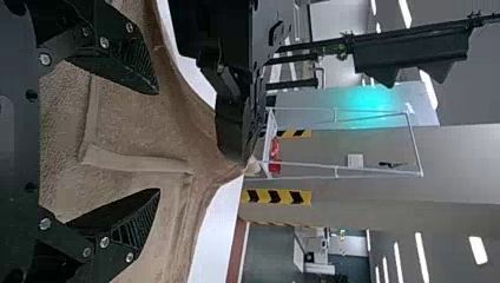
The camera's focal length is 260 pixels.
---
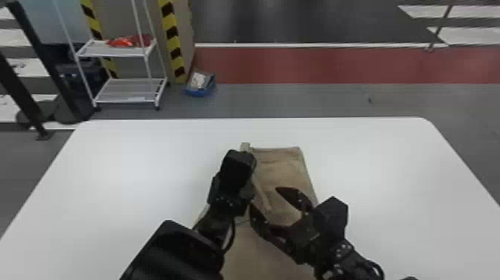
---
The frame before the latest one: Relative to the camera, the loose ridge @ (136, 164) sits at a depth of 251 millimetres.
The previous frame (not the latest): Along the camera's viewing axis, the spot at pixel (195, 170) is 323 millimetres out.
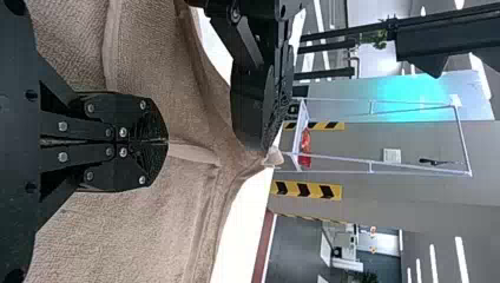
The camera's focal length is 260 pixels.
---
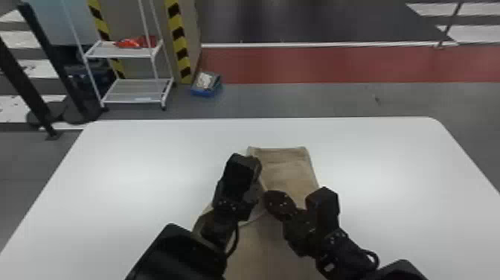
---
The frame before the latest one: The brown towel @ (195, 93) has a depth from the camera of 281 millimetres.
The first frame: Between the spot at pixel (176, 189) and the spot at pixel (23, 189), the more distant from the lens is the spot at pixel (176, 189).
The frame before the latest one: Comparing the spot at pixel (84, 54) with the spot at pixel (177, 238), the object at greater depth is the spot at pixel (177, 238).
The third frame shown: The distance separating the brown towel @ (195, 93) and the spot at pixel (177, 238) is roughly 153 millimetres.
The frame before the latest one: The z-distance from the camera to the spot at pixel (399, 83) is 2394 millimetres.
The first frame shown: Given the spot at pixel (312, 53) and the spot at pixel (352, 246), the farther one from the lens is the spot at pixel (352, 246).
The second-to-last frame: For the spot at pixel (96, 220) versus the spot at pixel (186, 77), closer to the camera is the spot at pixel (96, 220).
